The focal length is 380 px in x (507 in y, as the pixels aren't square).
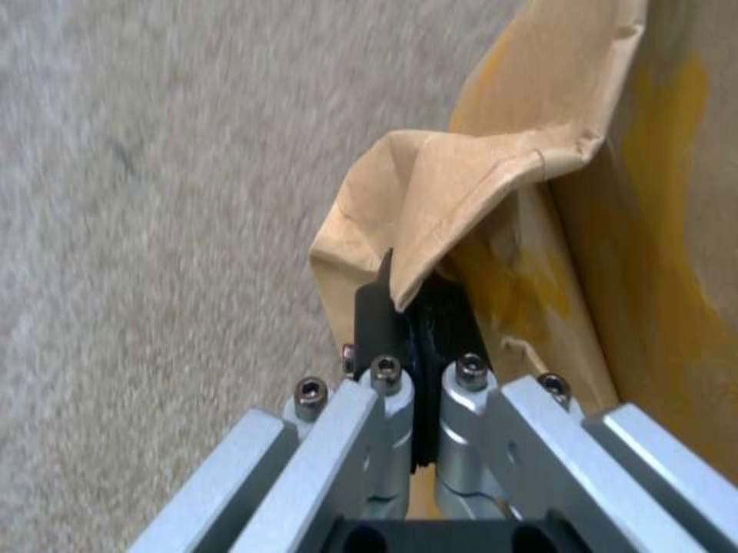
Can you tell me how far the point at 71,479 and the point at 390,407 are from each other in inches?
5.53

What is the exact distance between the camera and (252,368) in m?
0.158

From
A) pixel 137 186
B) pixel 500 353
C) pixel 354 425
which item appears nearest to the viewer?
pixel 354 425

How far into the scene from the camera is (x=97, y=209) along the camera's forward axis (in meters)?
0.168

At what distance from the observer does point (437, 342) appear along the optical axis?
0.104m

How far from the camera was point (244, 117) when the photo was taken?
17.9 centimetres

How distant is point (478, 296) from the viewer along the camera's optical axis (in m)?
0.124

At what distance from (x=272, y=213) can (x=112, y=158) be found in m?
0.077

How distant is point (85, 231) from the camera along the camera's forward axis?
16.5cm

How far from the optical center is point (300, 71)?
186 mm

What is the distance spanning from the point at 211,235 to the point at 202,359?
0.042 m

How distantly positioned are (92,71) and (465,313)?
195 millimetres

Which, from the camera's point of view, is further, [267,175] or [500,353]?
[267,175]

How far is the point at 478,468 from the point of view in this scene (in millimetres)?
93

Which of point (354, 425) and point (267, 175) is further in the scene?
point (267, 175)

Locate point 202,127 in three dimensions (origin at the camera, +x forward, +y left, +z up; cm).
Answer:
(17.7, 8.0, 5.3)

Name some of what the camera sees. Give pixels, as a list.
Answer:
- brown paper bag (477, 193)

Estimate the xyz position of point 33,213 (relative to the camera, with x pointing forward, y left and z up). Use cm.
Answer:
(16.6, 15.0, 2.0)
